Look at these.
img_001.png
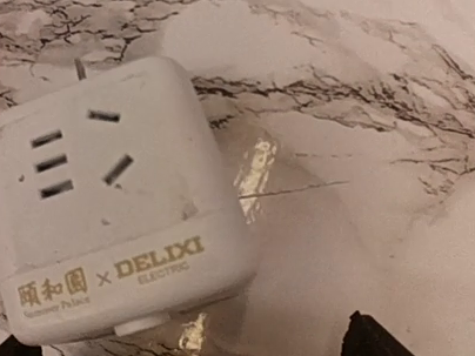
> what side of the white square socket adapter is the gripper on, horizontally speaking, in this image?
right
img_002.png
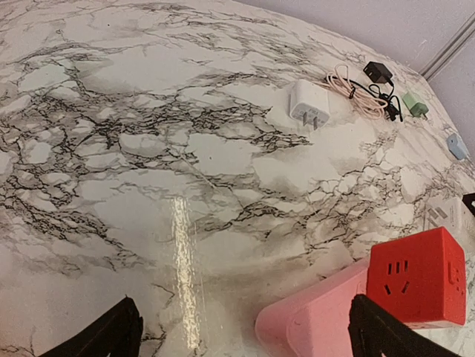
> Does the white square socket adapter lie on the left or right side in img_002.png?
right
